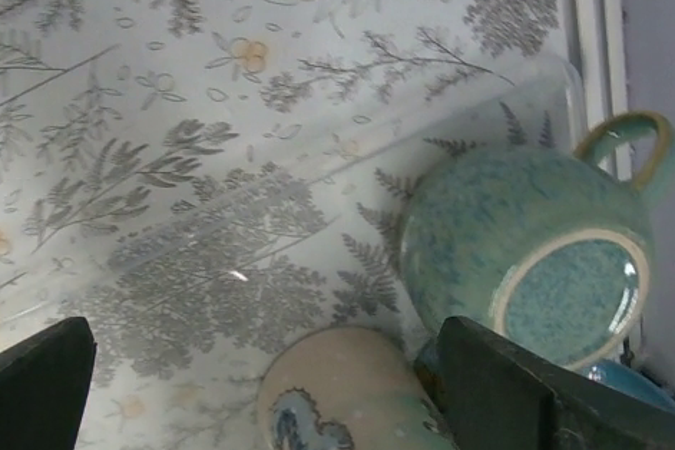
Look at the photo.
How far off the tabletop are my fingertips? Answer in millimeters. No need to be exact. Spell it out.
one hundred fifty-eight millimetres

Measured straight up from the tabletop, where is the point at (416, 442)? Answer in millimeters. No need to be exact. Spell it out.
ninety-two millimetres

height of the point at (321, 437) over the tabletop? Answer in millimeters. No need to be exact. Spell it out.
sixty-nine millimetres

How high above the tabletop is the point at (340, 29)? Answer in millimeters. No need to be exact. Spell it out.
zero millimetres

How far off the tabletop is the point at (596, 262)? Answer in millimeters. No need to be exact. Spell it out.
eighty-nine millimetres

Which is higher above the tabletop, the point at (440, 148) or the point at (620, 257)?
the point at (620, 257)

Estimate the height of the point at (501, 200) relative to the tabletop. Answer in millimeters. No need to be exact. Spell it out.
seventy millimetres

